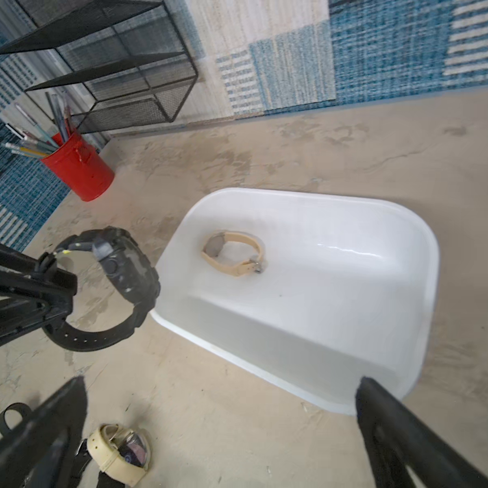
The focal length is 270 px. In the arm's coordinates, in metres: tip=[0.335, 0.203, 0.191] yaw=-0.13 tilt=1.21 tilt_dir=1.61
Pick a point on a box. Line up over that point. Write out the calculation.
Box: pixel (323, 303)
Going straight down, the gripper lands at: (312, 455)
Offset right in the image ≈ 0.034 m
Offset up in the image ≈ 0.114 m
Image right, in the arm's axes = (cos(yaw), sin(yaw)) = (cos(-0.13), sin(-0.13)) = (0.992, -0.130)
Image up, in the arm's axes = (-sin(yaw), cos(yaw)) = (0.130, 0.992)
Move = offset right × image right + offset up × image up = 0.034 × (0.992, -0.130) + 0.114 × (0.130, 0.992) = (0.049, 0.109) m
New position = tip + move = (0.335, 0.203) + (0.049, 0.109) = (0.384, 0.312) m
Length of the move = √(0.049² + 0.109²) = 0.120 m
Lined up already (within 0.02 m)? 0.120 ≥ 0.02, so no
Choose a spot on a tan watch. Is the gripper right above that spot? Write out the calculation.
Tan watch: pixel (233, 253)
Going straight down, the gripper lands at: (312, 455)
Offset right in the image ≈ -0.058 m
Offset up in the image ≈ 0.199 m
Image right, in the arm's axes = (cos(yaw), sin(yaw)) = (cos(-0.13), sin(-0.13)) = (0.992, -0.130)
Image up, in the arm's axes = (-sin(yaw), cos(yaw)) = (0.130, 0.992)
Move = offset right × image right + offset up × image up = -0.058 × (0.992, -0.130) + 0.199 × (0.130, 0.992) = (-0.032, 0.205) m
New position = tip + move = (0.335, 0.203) + (-0.032, 0.205) = (0.303, 0.408) m
Length of the move = √((-0.032)² + 0.205²) = 0.207 m
Lined up (within 0.02 m)? 0.207 ≥ 0.02, so no
